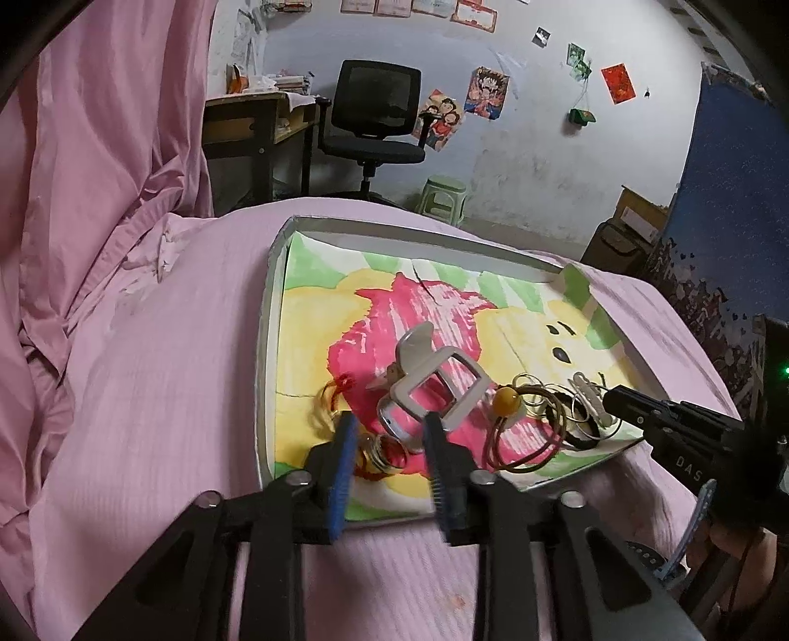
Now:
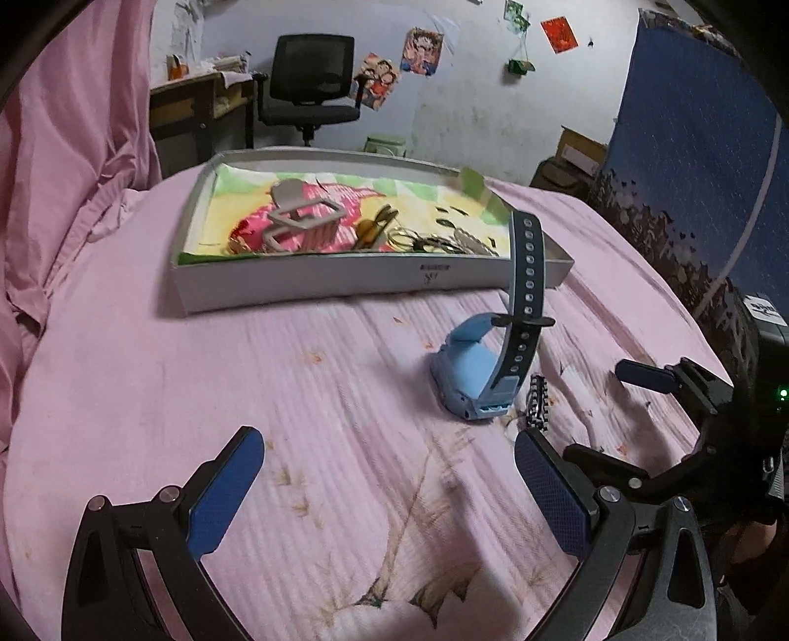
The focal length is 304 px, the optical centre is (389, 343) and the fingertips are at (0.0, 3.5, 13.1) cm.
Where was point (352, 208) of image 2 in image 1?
[469, 335]
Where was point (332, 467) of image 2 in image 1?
out of view
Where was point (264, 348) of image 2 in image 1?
[401, 598]
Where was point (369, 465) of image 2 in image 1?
out of view
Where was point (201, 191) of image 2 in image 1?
[272, 288]
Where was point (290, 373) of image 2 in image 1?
[431, 622]
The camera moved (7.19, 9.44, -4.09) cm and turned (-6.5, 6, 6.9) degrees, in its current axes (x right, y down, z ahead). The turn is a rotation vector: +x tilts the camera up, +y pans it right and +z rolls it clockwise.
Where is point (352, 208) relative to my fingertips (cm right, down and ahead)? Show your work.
In image 1: (469, 335)
Lens distortion: too large to triangulate
Estimated depth ≈ 27.8 cm
Right of the camera ≈ -3.6 cm
Down from the camera ≈ -13.3 cm
Offset = (right, down, depth) − fingertips = (-3.6, -13.3, 27.8) − (0.0, 3.5, 13.1) = (-3.6, -16.8, 14.7) cm
Between the fingers? no
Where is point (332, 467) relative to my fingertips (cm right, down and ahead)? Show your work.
In image 1: out of view, so can't triangulate
Estimated depth ≈ 11.4 cm
Right of the camera ≈ -2.3 cm
Down from the camera ≈ 5.0 cm
Offset = (right, down, depth) − fingertips = (-2.3, 5.0, 11.4) − (0.0, 3.5, 13.1) = (-2.3, 1.5, -1.7) cm
Between the fingers? maybe
